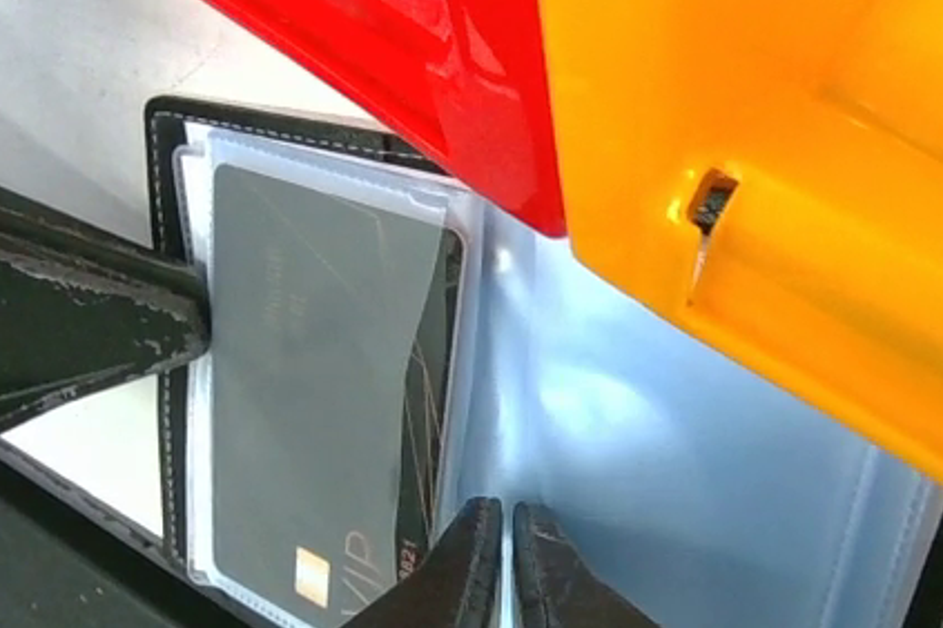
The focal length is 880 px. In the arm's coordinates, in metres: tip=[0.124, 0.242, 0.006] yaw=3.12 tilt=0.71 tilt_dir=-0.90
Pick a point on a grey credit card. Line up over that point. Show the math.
Grey credit card: at (333, 288)
Going straight down, the gripper lands at: (506, 517)
Error right in the image: about -0.034 m
Error up in the image: about 0.036 m
Image right, in the arm's axes = (cos(yaw), sin(yaw)) = (cos(3.12), sin(3.12)) = (-1.000, 0.022)
Image up, in the arm's axes = (-sin(yaw), cos(yaw)) = (-0.022, -1.000)
Move = error right * image right + error up * image up = -0.034 * (-1.000, 0.022) + 0.036 * (-0.022, -1.000) = (0.033, -0.037) m
New position = tip + move = (0.124, 0.242) + (0.033, -0.037) = (0.157, 0.205) m
Length of the move = sqrt(0.033^2 + (-0.037)^2) = 0.050 m
Lined up to begin with (within 0.02 m)? 0.050 >= 0.02, so no
